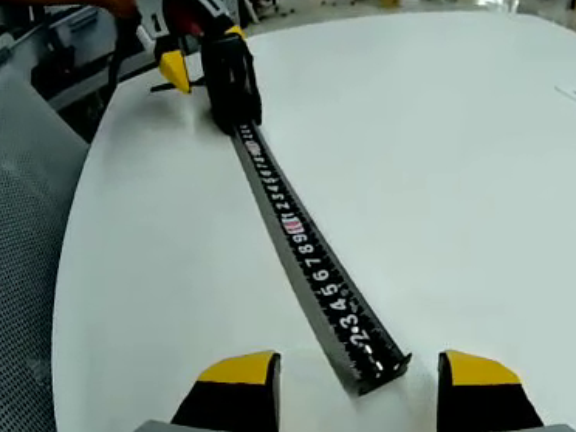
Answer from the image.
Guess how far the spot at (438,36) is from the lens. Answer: It's about 473 millimetres away.
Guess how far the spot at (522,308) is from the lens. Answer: It's about 131 millimetres away.
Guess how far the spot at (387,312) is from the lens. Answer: It's about 151 millimetres away.
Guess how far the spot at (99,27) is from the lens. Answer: It's about 983 millimetres away.
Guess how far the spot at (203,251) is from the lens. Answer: It's about 202 millimetres away.
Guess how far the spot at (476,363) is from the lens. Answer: It's about 84 millimetres away.
